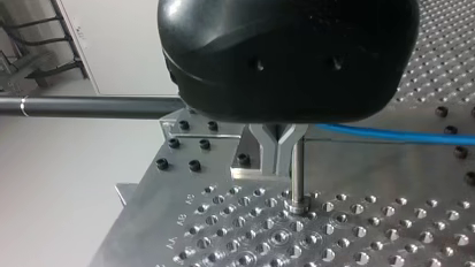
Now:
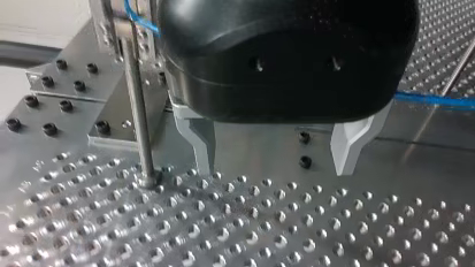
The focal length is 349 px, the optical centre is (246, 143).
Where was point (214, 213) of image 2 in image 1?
[380, 239]
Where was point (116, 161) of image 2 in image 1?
[262, 191]
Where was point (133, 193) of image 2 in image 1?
[286, 221]
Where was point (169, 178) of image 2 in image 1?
[319, 204]
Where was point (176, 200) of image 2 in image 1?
[333, 227]
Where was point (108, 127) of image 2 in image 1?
[248, 159]
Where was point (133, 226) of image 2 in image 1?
[293, 254]
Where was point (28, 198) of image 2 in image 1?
[187, 230]
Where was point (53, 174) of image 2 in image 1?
[205, 206]
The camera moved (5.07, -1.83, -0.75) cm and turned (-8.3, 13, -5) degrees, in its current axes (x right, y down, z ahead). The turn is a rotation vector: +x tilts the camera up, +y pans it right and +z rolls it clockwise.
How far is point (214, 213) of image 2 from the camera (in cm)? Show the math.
Same point in image 1: (380, 239)
Lens distortion: small
Without the rotation = (380, 239) rotated by (8.3, -13, 5) degrees = (287, 190)
Parallax in x = 287 - 214 = 73 px
Pixels from centre = 287 - 246 = 41 px
Depth = (focal length * move right - pixels from centre * move ahead) / parallax = (349 * 5.07 - 41 * (-0.75)) / 73 = (1769.43 - (-30.75)) / 73 = 1800.18 / 73 = 24.7 cm
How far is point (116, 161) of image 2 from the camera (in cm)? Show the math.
Same point in image 1: (262, 191)
Lens distortion: small
Without the rotation = (262, 191) rotated by (8.3, -13, 5) degrees = (180, 138)
Parallax in x = 180 - 116 = 64 px
Pixels from centre = 180 - 246 = -66 px
Depth = (focal length * move right - pixels from centre * move ahead) / parallax = (349 * 5.07 - (-66) * (-0.75)) / 64 = (1769.43 - 49.5) / 64 = 1719.93 / 64 = 26.9 cm
